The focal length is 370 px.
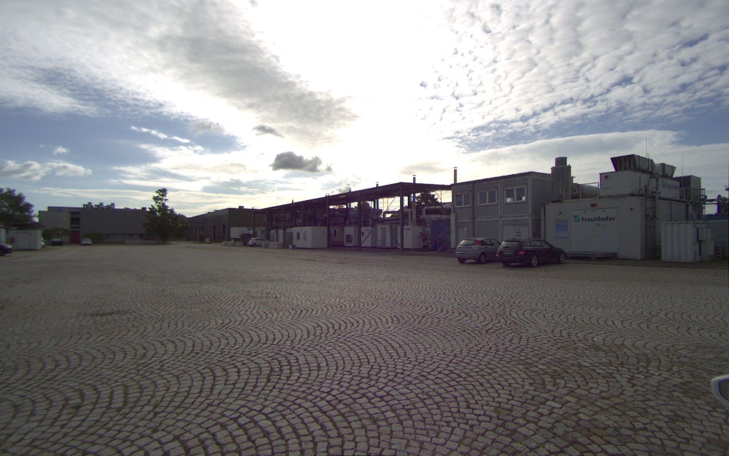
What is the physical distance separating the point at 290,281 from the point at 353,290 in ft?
8.40

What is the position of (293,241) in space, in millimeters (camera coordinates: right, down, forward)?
(-10762, 1456, 54423)

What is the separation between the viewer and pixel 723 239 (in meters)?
21.1

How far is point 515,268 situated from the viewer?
17.3 meters

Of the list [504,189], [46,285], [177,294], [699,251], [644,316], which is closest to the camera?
[644,316]

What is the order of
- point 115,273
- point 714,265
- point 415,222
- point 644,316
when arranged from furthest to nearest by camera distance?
point 415,222 > point 714,265 > point 115,273 > point 644,316

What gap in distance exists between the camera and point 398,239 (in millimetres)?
42415

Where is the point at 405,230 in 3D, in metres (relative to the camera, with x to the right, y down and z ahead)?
(4.21, 0.01, 41.33)

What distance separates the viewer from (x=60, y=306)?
736cm

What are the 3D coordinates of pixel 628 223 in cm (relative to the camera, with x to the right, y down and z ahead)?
(1511, -39, 2162)

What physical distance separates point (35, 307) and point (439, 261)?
18.5 metres

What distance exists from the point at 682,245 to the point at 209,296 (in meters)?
22.9

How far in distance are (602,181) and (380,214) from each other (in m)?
29.7

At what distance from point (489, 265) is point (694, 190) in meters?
18.8

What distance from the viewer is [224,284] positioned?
10.5 m

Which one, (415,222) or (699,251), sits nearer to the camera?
(699,251)

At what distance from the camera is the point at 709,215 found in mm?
23262

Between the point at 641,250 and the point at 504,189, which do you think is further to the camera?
the point at 504,189

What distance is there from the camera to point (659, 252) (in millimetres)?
20382

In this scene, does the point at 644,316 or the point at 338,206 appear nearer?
the point at 644,316

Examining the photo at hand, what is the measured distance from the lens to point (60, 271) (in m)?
15.2

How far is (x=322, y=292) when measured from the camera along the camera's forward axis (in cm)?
875

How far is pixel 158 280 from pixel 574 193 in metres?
26.0
